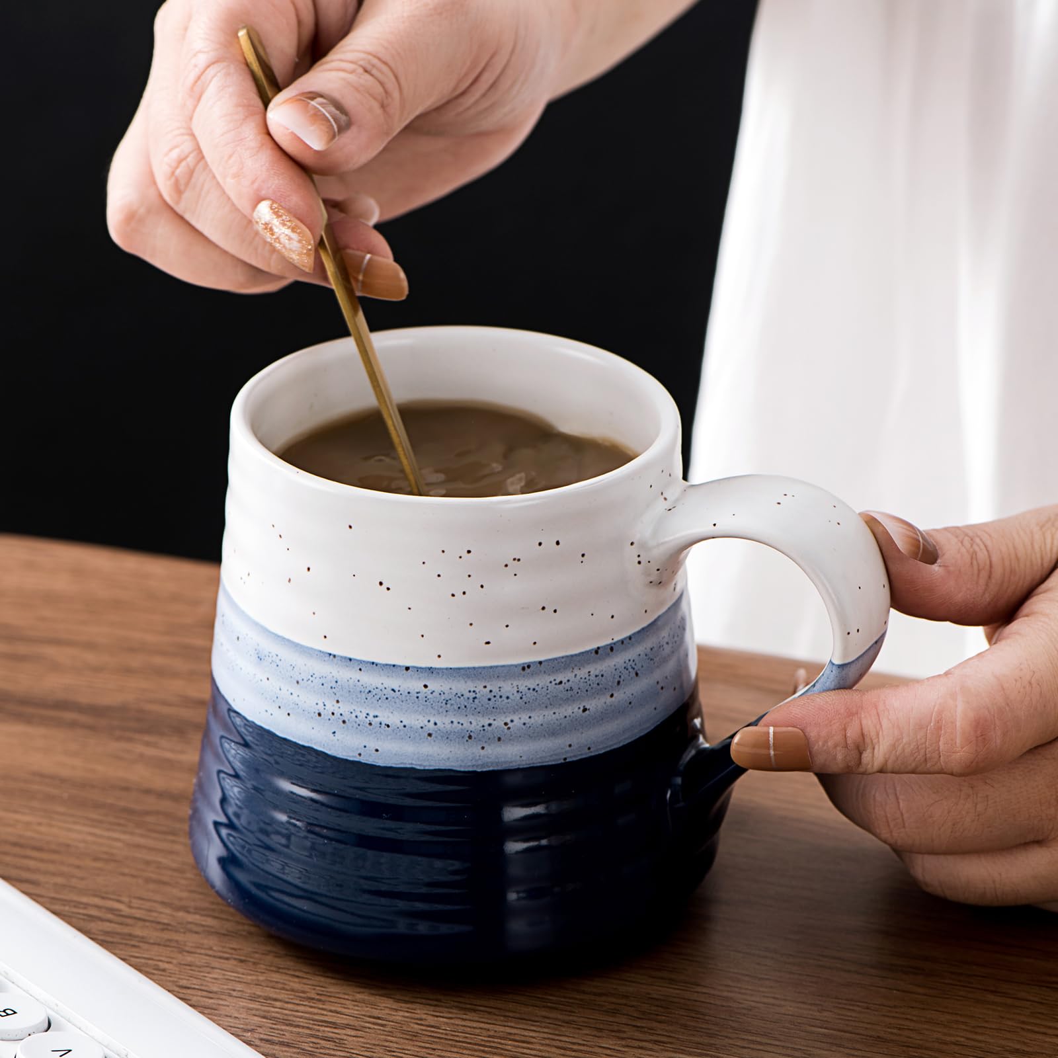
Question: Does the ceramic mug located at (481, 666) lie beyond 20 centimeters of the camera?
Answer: Yes

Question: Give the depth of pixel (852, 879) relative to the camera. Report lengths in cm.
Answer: 44.2 centimeters

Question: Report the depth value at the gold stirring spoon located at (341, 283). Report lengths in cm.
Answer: 42.8 centimeters

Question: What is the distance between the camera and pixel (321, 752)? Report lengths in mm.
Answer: 391 millimeters

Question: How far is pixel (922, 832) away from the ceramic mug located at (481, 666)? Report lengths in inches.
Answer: 3.9 inches

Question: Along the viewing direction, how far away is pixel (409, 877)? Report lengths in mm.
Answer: 391 millimeters

